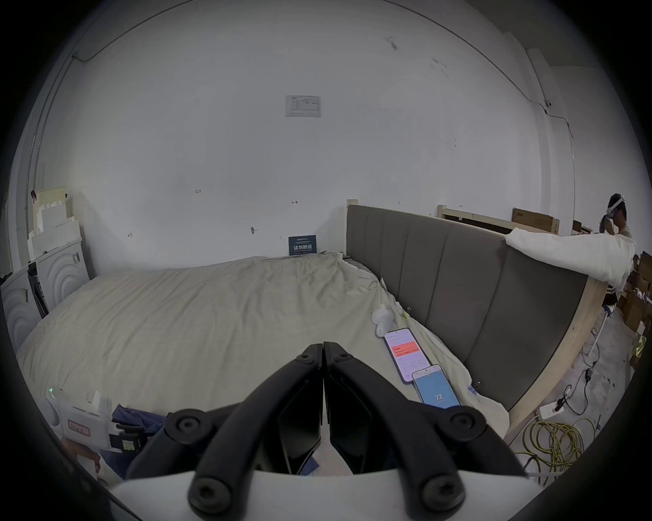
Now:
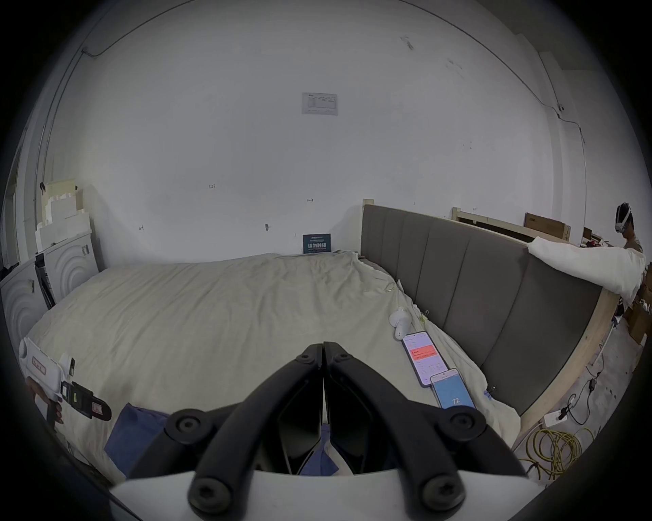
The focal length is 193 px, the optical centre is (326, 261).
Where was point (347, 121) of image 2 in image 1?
[330, 123]
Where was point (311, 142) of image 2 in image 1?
[295, 145]
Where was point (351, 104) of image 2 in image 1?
[334, 106]
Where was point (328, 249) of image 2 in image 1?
[314, 251]
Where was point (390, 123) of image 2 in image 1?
[373, 124]
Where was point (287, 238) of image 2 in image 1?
[274, 240]
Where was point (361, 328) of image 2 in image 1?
[343, 326]
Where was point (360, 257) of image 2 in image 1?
[344, 258]
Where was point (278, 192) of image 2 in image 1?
[263, 195]
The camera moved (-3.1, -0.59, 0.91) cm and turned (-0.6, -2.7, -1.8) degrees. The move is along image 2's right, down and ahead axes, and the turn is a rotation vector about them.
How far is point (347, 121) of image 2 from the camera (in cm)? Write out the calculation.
In image 1: (330, 123)
Lens distortion: too large to triangulate
Depth by eye: about 99.2 cm
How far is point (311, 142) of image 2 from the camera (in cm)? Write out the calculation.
In image 1: (295, 145)
Lens distortion: too large to triangulate
Depth by eye: about 101.1 cm
